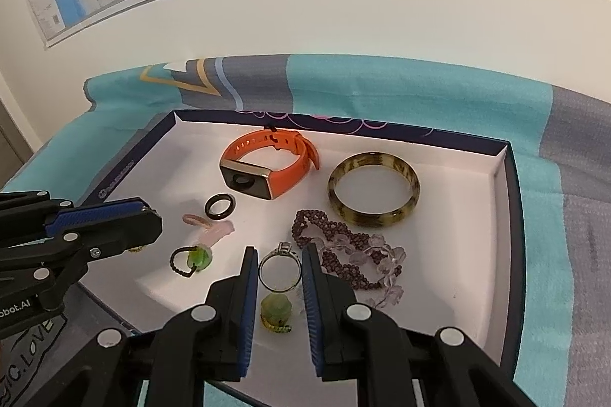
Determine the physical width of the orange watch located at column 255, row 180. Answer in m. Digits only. 0.067
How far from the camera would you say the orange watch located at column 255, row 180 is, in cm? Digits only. 20.7
